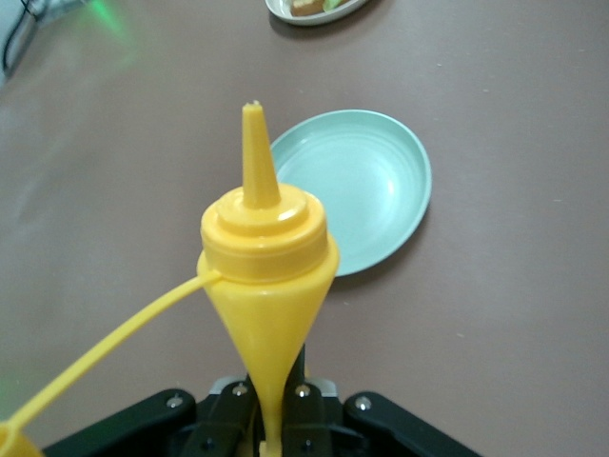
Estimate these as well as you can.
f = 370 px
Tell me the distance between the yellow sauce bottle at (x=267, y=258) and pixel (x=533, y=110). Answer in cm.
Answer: 38.8
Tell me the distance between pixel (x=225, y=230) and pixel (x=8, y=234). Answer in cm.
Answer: 65.6
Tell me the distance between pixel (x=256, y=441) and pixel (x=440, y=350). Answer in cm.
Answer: 22.9
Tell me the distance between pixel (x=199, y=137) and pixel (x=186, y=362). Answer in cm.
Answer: 30.7
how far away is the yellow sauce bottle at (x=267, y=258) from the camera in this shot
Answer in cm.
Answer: 9.7
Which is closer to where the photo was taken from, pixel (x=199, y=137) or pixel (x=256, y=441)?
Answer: pixel (x=256, y=441)
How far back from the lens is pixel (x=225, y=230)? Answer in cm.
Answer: 10.0
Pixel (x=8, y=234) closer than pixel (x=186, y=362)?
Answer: Nope
